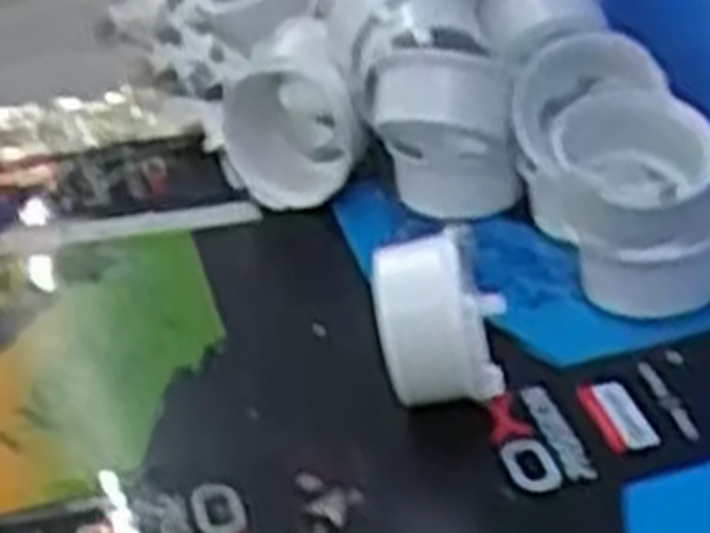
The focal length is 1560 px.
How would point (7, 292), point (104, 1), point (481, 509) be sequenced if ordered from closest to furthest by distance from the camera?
1. point (481, 509)
2. point (7, 292)
3. point (104, 1)

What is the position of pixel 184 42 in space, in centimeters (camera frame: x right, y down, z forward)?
(-8.2, -10.8, 76.3)

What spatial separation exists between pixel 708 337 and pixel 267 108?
0.756 ft

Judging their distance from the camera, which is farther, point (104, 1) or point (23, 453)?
point (104, 1)

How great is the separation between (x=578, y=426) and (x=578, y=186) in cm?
8.3

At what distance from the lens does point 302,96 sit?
0.649m

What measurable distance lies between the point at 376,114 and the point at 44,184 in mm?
151

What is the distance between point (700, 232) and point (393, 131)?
0.405 ft

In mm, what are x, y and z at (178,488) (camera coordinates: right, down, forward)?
(-51, 64, 454)

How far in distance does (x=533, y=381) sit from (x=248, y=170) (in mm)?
193

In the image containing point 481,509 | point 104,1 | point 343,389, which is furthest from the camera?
point 104,1

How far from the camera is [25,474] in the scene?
46.4cm

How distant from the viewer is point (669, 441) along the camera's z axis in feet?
1.489

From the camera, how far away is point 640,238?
1.668 ft

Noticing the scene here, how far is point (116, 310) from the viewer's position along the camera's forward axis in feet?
1.796

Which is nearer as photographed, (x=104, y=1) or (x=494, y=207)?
(x=494, y=207)

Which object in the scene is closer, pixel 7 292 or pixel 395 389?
pixel 395 389

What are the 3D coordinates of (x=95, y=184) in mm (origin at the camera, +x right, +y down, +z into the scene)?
(-103, -32, 634)

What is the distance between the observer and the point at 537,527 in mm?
428

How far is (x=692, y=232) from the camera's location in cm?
50.4

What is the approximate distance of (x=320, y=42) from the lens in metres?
0.615

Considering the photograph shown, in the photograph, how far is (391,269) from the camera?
45.7 centimetres

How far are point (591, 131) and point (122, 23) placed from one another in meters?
0.297
